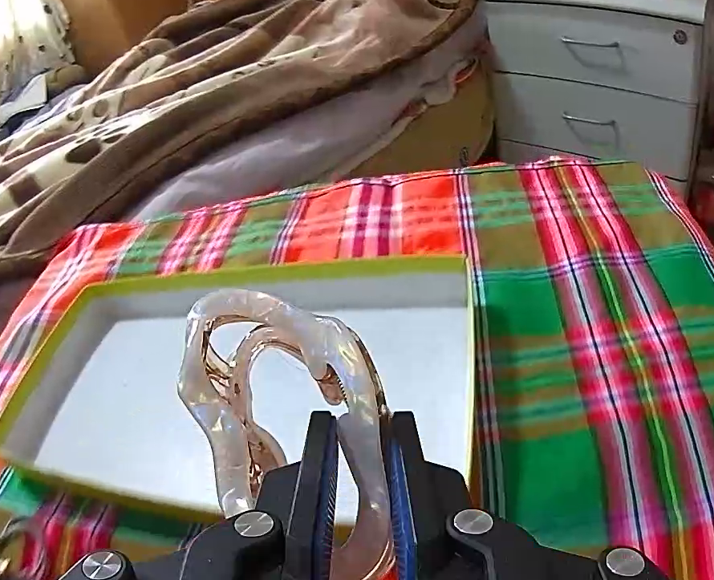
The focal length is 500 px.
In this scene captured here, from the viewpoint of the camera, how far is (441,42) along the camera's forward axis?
28.32 inches

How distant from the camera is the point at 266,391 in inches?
10.28

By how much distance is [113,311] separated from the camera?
0.34m

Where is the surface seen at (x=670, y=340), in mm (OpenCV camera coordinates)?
(165, 26, 222)

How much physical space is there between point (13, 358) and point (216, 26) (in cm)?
124.1

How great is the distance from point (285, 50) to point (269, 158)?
502 mm

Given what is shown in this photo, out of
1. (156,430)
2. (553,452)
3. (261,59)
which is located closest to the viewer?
(553,452)

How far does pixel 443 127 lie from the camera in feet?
2.73

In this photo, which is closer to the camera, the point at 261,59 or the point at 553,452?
the point at 553,452

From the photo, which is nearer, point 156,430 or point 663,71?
point 156,430

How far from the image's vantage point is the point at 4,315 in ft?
1.59

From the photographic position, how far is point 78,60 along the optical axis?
2.06 meters

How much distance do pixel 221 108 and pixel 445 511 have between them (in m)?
0.66

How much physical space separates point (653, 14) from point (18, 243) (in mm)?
954

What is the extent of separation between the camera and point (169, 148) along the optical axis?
0.60m

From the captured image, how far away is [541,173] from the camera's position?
0.36m

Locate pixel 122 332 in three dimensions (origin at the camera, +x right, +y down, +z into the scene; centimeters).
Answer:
(-17.0, 3.0, 32.9)

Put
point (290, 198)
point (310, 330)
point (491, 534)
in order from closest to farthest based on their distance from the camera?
1. point (491, 534)
2. point (310, 330)
3. point (290, 198)

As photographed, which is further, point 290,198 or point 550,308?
point 290,198

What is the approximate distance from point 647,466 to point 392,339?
15.0 centimetres

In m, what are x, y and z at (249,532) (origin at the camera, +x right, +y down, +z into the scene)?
(-0.017, 0.039, 0.071)

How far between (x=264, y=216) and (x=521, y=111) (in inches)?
25.26

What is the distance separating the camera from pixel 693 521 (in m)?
0.15
